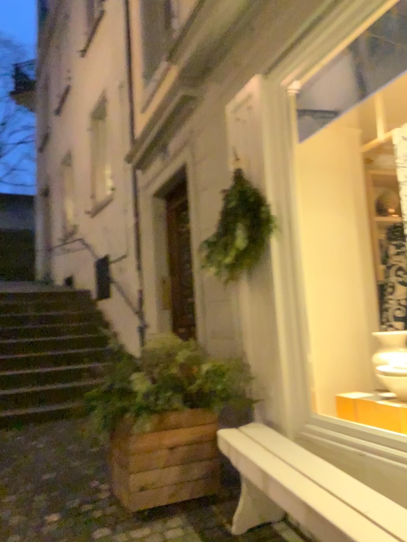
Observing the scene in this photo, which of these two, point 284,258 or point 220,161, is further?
point 220,161

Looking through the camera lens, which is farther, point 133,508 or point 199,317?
point 199,317

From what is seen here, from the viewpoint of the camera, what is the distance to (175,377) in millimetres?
2588

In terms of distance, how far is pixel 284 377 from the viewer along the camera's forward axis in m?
2.45

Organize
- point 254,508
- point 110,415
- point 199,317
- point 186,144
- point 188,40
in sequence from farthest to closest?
1. point 186,144
2. point 199,317
3. point 188,40
4. point 110,415
5. point 254,508

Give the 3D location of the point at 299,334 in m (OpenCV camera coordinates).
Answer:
(0.52, 0.37, 2.44)

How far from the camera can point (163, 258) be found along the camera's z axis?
4723 millimetres

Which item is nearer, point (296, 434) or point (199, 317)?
point (296, 434)

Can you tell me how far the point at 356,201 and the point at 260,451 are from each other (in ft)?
5.11

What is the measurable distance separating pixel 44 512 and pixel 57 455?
0.87 m

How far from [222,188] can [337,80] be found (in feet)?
3.63

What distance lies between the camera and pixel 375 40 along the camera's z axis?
6.72ft

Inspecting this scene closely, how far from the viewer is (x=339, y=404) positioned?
2.25m

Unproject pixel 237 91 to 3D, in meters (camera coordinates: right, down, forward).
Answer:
(0.23, -1.13, 2.95)

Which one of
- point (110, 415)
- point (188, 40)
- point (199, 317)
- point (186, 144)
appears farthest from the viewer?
point (186, 144)

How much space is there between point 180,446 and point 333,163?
6.09 ft

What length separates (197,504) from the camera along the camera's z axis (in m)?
2.54

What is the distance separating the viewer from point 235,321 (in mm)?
3049

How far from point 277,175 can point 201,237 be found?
1.07 m

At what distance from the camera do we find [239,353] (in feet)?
9.89

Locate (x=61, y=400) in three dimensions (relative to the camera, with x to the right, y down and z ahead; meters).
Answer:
(-1.47, 1.41, 4.74)

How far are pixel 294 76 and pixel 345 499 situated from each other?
2070mm

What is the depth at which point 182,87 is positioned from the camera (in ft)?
11.4
